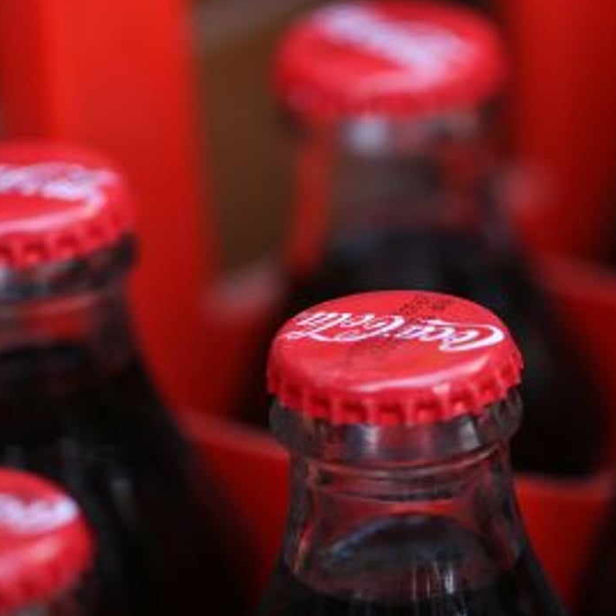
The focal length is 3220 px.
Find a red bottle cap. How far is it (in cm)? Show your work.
Pixel: (392, 360)
Opposite edges: (268, 363), (517, 355)
Size in pixels = sqrt((517 - 268)^2 + (363 - 355)^2) = 249 px
True size ≈ 2.8 cm
Distance from the camera = focal length * true size / size in pixels = 3220 * 2.8 / 249 = 36.2 cm
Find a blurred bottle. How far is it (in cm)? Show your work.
Pixel: (419, 193)
Opposite edges: (326, 7), (553, 471)
Size in pixels = sqrt((553 - 326)^2 + (471 - 7)^2) = 517 px
True size ≈ 7.4 cm
Distance from the camera = focal length * true size / size in pixels = 3220 * 7.4 / 517 = 46.1 cm
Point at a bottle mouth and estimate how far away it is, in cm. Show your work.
Pixel: (398, 436)
Opposite edges: (281, 441), (514, 432)
Size in pixels = sqrt((514 - 281)^2 + (441 - 432)^2) = 233 px
True size ≈ 2.6 cm
Distance from the camera = focal length * true size / size in pixels = 3220 * 2.6 / 233 = 35.9 cm
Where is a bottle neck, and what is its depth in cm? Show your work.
Pixel: (401, 504)
Opposite edges: (291, 509), (513, 500)
Size in pixels = sqrt((513 - 291)^2 + (509 - 500)^2) = 222 px
True size ≈ 2.5 cm
Distance from the camera = focal length * true size / size in pixels = 3220 * 2.5 / 222 = 36.3 cm
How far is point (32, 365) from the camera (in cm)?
41.7
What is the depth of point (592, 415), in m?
0.49
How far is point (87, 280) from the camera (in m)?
0.41
